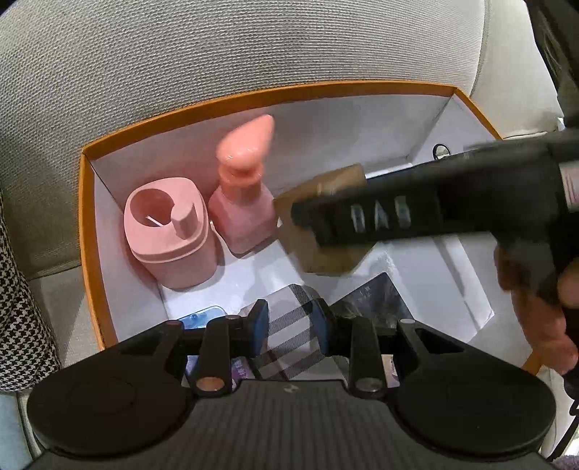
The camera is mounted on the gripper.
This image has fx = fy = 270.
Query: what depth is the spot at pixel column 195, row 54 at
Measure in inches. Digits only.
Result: 4.6
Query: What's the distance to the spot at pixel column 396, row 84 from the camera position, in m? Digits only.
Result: 0.151
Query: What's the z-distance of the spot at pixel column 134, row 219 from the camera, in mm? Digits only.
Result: 125
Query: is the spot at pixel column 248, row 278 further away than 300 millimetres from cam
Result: No
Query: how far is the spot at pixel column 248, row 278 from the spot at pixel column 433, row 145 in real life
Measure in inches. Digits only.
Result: 7.9
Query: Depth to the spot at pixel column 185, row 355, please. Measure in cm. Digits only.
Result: 8.3
